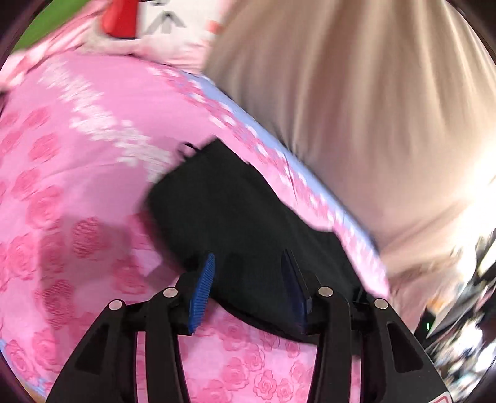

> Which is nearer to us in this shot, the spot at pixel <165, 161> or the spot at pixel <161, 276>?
the spot at pixel <161, 276>
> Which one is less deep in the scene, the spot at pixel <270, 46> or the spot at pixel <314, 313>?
the spot at pixel <314, 313>
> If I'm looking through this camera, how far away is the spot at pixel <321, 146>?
20.1 inches
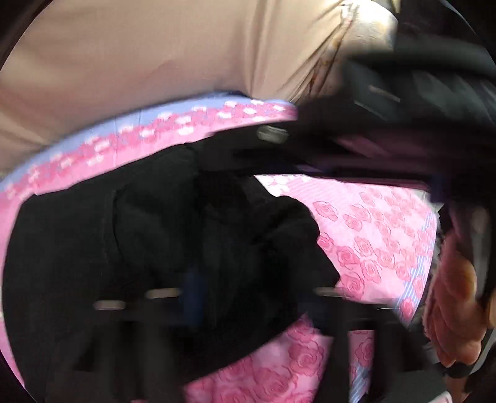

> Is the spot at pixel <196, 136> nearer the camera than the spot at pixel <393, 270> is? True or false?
false
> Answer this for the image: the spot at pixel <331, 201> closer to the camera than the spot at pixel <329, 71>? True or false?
true
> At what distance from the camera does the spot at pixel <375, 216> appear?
11.0 inches
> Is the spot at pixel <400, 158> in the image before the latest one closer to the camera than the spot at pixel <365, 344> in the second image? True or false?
false
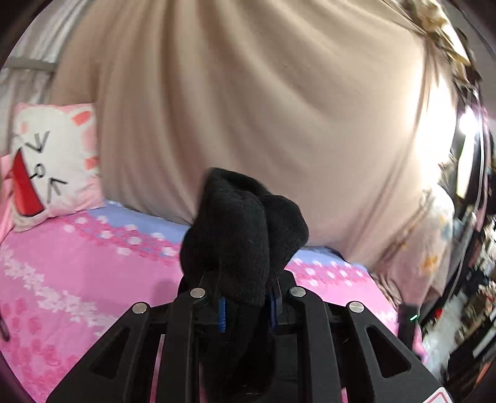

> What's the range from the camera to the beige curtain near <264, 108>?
16.2 inches
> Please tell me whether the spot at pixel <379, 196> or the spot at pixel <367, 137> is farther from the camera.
the spot at pixel <379, 196>
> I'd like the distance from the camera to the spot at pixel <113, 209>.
21.2 inches
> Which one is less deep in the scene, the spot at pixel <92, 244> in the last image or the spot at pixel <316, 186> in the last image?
the spot at pixel <92, 244> in the last image
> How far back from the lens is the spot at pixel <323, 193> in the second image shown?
11.9 inches
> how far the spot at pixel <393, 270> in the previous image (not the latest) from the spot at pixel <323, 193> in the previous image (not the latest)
6.7 inches
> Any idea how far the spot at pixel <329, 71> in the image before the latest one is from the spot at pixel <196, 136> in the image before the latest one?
21.1 inches
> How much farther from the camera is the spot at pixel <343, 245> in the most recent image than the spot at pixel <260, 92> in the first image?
13.6 inches
